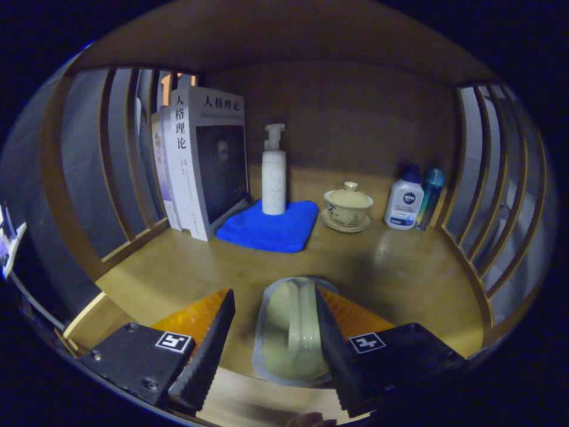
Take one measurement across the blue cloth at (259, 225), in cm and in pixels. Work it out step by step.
Actual size ≈ 14.2 cm
Endpoints: (223, 225), (312, 227)
Apparent size = √((312 - 223)² + (227 - 225)²) = 89 px
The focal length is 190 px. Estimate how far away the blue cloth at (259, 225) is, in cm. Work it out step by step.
Depth = focal length × actual size / apparent size = 190 × 14.2 / 89 = 30.3 cm
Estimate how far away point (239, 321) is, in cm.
16.4
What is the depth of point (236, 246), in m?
0.282
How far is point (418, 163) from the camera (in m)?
0.273
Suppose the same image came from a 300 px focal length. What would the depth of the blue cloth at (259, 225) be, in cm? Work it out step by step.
Depth = focal length × actual size / apparent size = 300 × 14.2 / 89 = 47.9 cm
